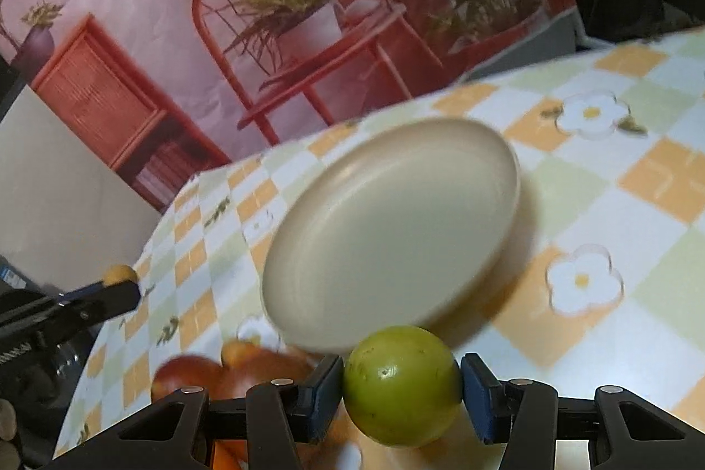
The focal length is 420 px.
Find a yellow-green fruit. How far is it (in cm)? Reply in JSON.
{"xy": [400, 388], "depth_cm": 12.4}
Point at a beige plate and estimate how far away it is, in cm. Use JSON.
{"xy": [385, 241], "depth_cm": 28.3}
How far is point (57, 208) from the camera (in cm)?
94.7
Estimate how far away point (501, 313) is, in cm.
21.1
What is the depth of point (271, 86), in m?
0.810
